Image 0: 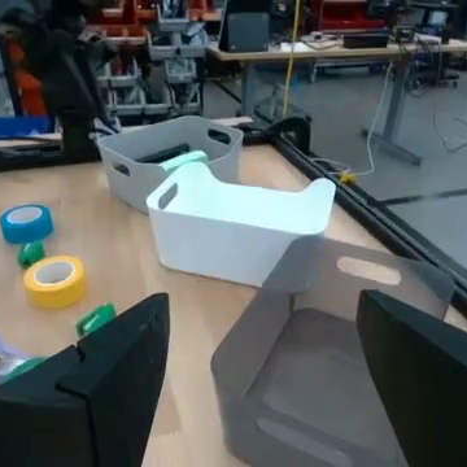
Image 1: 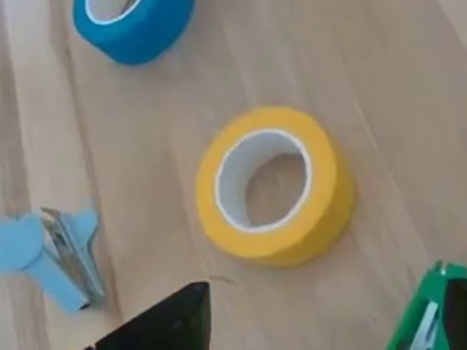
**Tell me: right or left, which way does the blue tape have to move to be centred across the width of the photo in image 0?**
right

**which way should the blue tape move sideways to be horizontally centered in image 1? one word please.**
right

